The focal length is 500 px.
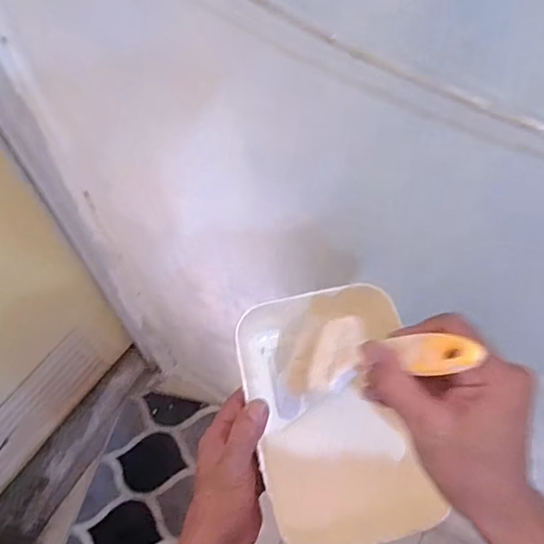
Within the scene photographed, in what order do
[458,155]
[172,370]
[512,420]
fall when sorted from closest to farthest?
[512,420]
[458,155]
[172,370]

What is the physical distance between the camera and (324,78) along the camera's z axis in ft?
1.371

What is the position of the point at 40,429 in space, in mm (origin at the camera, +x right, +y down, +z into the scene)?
(-556, 378, 1196)

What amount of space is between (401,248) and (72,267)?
2.656 feet

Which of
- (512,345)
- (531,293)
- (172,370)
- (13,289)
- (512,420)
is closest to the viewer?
(512,420)

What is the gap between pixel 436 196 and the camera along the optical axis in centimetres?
45.0

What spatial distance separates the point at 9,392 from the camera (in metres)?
1.071

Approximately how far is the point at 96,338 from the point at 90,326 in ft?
0.159

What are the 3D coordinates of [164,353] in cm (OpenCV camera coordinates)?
(-30.8, 23.3, 142.7)

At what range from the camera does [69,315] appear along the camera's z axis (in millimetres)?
1133

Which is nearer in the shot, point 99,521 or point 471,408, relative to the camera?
point 471,408

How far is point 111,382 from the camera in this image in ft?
4.413

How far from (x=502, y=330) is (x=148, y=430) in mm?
1132

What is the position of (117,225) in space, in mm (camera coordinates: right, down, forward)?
(-295, -88, 949)

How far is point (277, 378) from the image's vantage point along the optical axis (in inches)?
18.61

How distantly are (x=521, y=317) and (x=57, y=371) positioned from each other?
103.0 centimetres

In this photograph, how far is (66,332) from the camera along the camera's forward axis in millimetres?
1142

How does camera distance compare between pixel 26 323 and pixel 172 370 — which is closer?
pixel 26 323

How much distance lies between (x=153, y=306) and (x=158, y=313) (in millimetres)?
25

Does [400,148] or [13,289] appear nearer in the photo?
[400,148]

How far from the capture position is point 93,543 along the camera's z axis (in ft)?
4.067

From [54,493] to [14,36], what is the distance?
1083mm

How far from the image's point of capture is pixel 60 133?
778 millimetres
